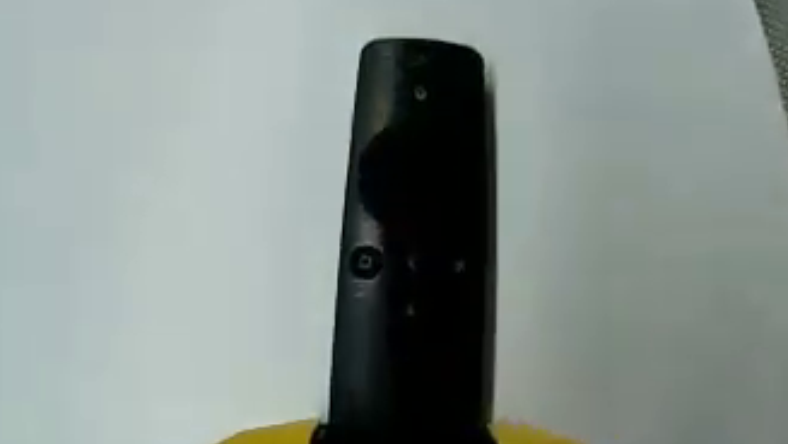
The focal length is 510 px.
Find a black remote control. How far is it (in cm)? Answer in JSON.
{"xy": [401, 433], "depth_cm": 10.1}
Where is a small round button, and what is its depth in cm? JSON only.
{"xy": [365, 261], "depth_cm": 11.5}
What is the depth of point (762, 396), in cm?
11.9
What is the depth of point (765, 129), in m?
0.150
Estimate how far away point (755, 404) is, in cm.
11.8
